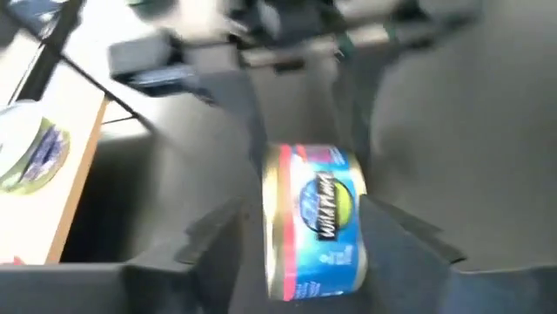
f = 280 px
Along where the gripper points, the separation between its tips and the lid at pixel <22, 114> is 163 mm.
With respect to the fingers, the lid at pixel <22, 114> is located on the left.
